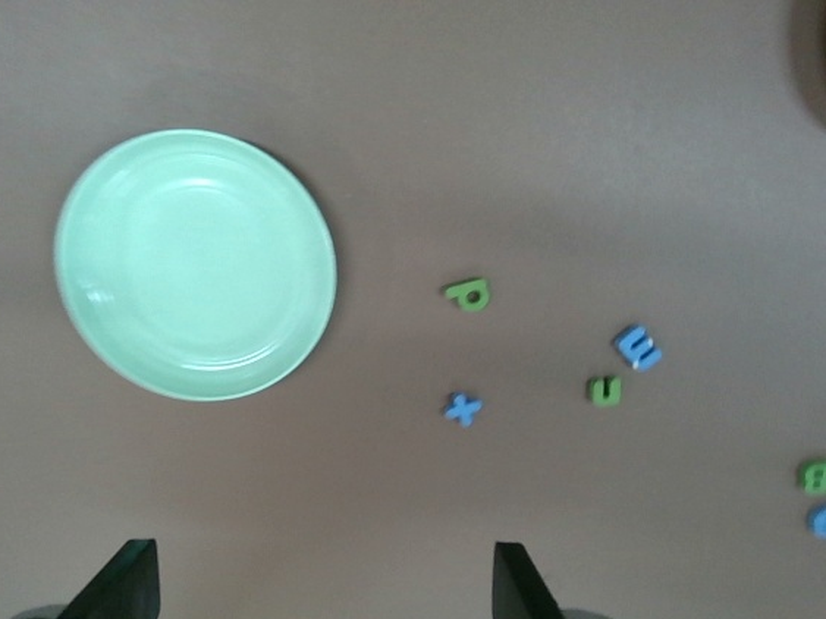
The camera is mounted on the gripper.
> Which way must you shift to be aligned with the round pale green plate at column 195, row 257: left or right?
left
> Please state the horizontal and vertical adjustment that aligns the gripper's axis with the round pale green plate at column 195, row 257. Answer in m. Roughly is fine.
0.12 m left, then 0.11 m up
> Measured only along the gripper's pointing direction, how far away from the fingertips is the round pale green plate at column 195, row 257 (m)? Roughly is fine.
~0.28 m
